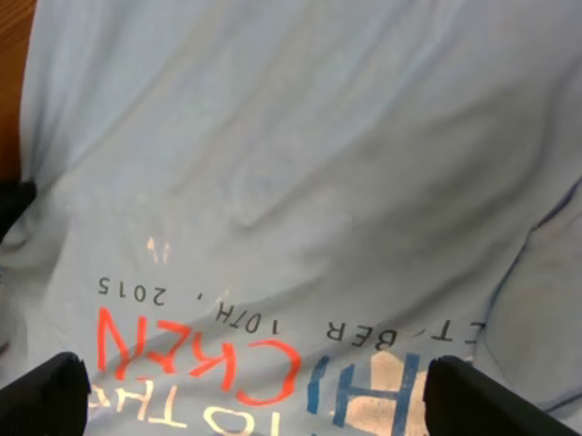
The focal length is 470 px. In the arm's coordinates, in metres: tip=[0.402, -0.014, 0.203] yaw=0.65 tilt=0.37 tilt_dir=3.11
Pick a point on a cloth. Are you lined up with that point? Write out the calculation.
Cloth: pixel (369, 147)
Spot straight below the gripper: (356, 201)
Offset right in the image: about 0.007 m
Offset up in the image: about 0.034 m
Image right, in the arm's axes = (cos(yaw), sin(yaw)) = (cos(0.65), sin(0.65)) = (0.796, 0.605)
Image up, in the arm's axes = (-sin(yaw), cos(yaw)) = (-0.605, 0.796)
Move = offset right * image right + offset up * image up = 0.007 * (0.796, 0.605) + 0.034 * (-0.605, 0.796) = (-0.015, 0.031) m
Target = tip + move = (0.402, -0.014) + (-0.015, 0.031) = (0.387, 0.017) m
Distance to move = sqrt((-0.015)^2 + 0.031^2) = 0.034 m
Lined up (within 0.02 m)? 0.034 >= 0.02, so no
